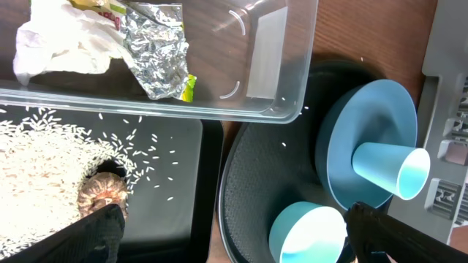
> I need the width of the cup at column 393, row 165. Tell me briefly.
Probably around 6.7 cm.
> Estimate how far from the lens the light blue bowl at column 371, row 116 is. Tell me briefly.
39.6 cm.
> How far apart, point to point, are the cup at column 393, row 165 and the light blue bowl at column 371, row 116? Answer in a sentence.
I'd say 10.2 cm.
